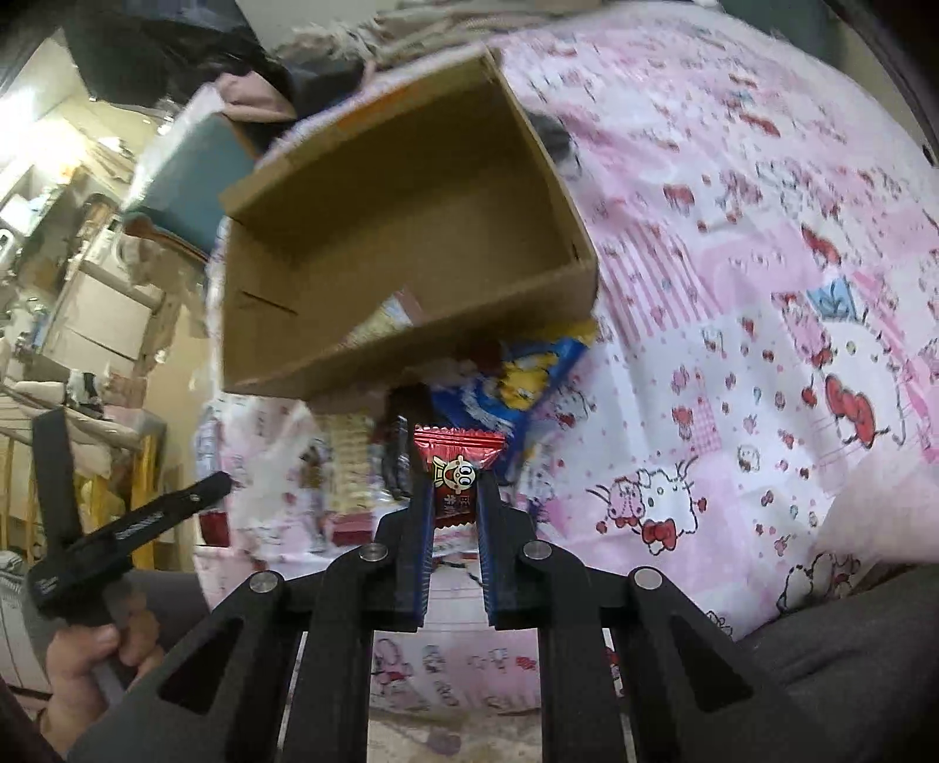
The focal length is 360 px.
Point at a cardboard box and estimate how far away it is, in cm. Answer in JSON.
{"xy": [432, 192], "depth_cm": 31.5}
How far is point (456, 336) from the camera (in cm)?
23.6
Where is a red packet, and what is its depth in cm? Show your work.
Position in the image: (455, 454)
Edges: (453, 524), (460, 430)
Size in the image = √((460 − 453)² + (524 − 430)²) = 94 px
Real size ≈ 3.5 cm
Distance from the camera = focal length × real size / size in the image = 360 × 3.5 / 94 = 13.4 cm
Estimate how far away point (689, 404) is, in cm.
19.8
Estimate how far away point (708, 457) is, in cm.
18.4
